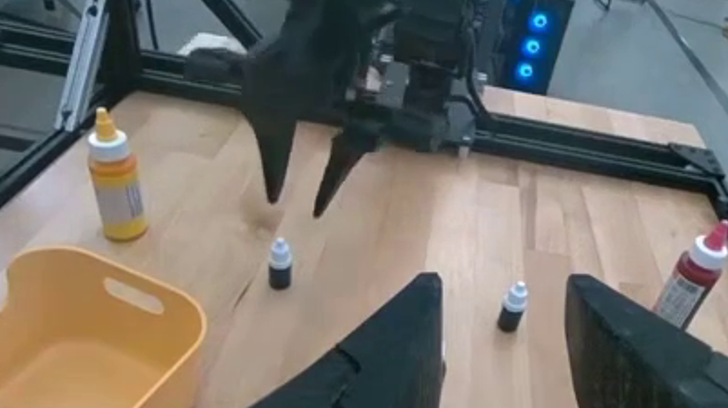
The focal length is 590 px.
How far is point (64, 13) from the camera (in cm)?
262.5
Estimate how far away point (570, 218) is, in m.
0.65
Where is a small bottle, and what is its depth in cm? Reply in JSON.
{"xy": [111, 160], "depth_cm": 45.9}
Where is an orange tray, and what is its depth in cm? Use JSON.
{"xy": [84, 352], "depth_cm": 40.8}
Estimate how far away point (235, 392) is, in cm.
40.9
